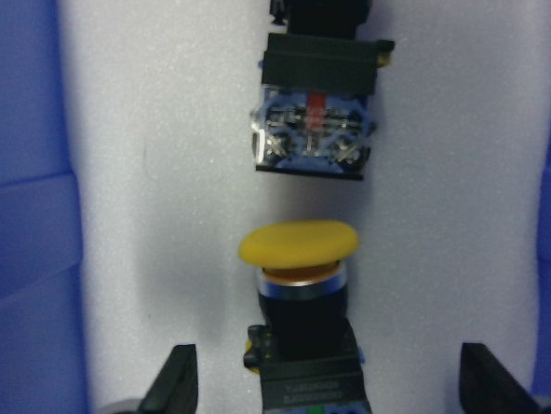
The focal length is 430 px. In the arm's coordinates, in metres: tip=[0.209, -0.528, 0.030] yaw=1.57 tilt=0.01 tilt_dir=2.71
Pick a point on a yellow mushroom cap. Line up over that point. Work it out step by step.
Yellow mushroom cap: at (291, 244)
Spot straight below the gripper: (332, 352)
Error right in the picture ≈ -0.014 m
Error up in the picture ≈ 0.046 m
Picture right, in the arm's axes = (cos(yaw), sin(yaw)) = (cos(1.57), sin(1.57)) = (0.001, 1.000)
Picture up, in the arm's axes = (-sin(yaw), cos(yaw)) = (-1.000, 0.001)
Move = error right × picture right + error up × picture up = -0.014 × (0.001, 1.000) + 0.046 × (-1.000, 0.001) = (-0.046, -0.014) m
New position = tip + move = (0.209, -0.528) + (-0.046, -0.014) = (0.163, -0.542) m
Length of the move = √((-0.046)² + (-0.014)²) = 0.048 m
Already lined up (within 0.02 m)? 0.048 ≥ 0.02, so no
